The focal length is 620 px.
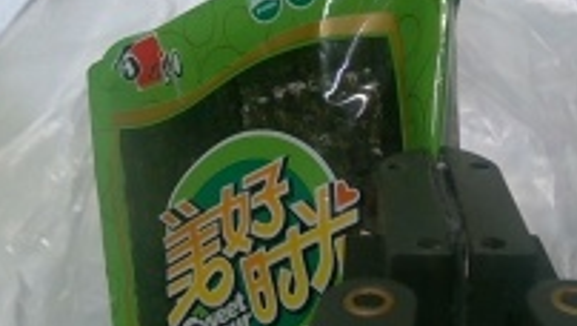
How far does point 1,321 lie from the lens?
0.283m

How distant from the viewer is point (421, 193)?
92 millimetres

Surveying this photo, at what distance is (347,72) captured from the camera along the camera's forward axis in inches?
4.85

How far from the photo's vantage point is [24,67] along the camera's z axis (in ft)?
0.890

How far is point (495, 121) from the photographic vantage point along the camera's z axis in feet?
0.797

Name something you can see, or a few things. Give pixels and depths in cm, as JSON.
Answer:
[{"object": "green snack packet", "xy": [264, 195], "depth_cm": 13.7}]

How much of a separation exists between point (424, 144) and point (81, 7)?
20.2cm

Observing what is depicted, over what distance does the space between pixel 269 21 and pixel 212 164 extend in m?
0.037

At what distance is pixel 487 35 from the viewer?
0.216 m

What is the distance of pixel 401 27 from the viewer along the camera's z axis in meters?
0.115

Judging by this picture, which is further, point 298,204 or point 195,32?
point 195,32

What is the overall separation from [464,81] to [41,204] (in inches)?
7.42

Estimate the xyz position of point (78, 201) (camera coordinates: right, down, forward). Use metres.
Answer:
(-0.090, 0.017, 0.287)

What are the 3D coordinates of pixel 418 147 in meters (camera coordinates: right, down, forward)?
(0.024, -0.003, 0.113)

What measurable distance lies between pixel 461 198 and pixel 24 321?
0.241m

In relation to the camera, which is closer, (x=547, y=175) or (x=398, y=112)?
(x=398, y=112)

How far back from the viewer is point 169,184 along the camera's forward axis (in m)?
0.163

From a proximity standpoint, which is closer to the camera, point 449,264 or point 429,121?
point 449,264
